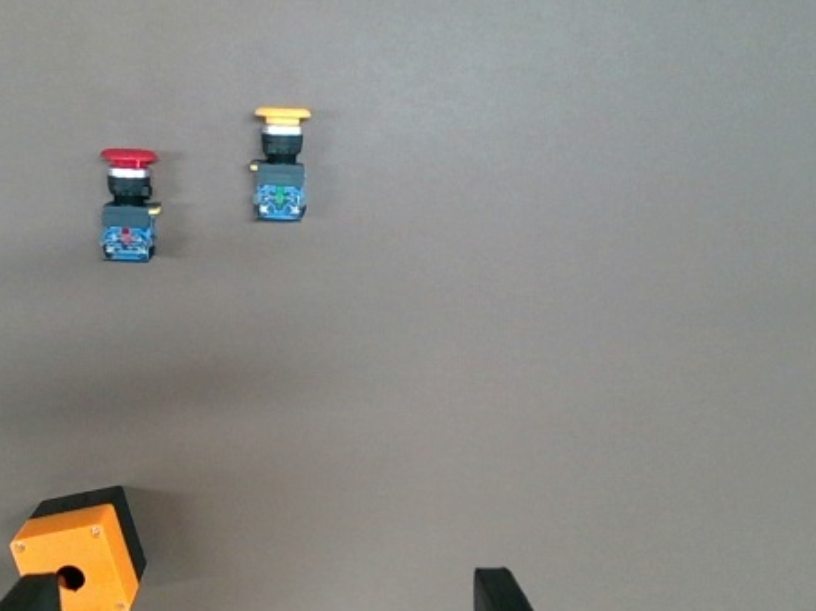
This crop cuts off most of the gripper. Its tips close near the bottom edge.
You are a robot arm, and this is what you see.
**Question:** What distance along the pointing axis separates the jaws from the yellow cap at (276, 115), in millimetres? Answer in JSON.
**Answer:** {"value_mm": 334}

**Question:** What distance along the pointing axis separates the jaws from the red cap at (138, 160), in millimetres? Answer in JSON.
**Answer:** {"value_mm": 335}

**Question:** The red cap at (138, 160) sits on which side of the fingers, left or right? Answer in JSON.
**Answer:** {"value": "left"}

